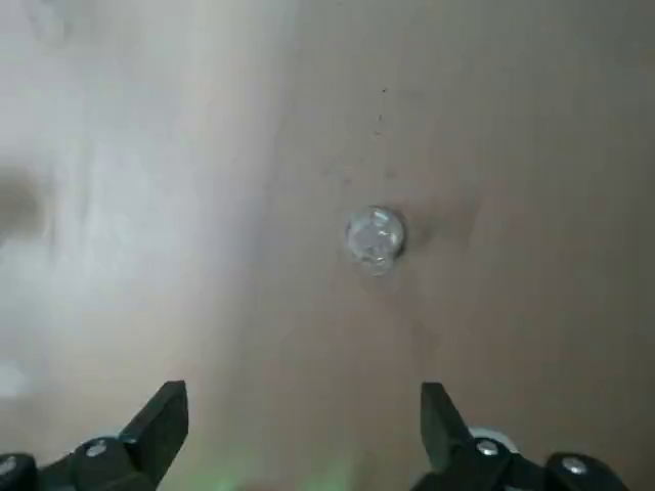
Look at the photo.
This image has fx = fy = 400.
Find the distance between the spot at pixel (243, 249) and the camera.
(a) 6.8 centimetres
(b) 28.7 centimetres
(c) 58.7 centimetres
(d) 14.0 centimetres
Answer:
(c)
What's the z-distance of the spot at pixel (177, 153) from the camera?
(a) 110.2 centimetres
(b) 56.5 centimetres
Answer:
(b)
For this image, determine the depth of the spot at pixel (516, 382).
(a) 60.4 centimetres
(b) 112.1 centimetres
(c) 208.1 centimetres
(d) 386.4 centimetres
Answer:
(a)
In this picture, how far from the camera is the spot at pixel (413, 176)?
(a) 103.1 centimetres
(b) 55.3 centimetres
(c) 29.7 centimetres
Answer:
(b)
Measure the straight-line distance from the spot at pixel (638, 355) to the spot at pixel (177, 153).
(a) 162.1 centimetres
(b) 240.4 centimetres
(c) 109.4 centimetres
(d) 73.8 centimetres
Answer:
(d)
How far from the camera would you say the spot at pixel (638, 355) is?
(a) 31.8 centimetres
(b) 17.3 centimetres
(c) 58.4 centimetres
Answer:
(c)
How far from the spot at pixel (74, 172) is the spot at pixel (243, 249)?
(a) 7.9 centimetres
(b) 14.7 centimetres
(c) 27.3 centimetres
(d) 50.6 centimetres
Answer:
(c)
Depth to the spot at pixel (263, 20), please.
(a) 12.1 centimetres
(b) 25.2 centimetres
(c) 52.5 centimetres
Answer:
(c)
